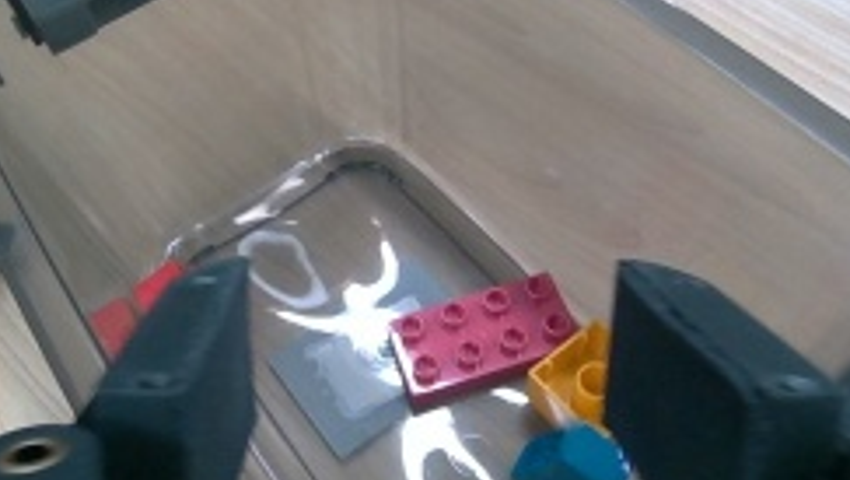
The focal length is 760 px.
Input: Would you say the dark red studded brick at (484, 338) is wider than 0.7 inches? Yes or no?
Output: yes
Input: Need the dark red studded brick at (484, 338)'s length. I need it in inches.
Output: 2.4
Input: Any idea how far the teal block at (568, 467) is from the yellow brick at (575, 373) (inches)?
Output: 1.4
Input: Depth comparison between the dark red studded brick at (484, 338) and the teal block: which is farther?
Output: dark red studded brick
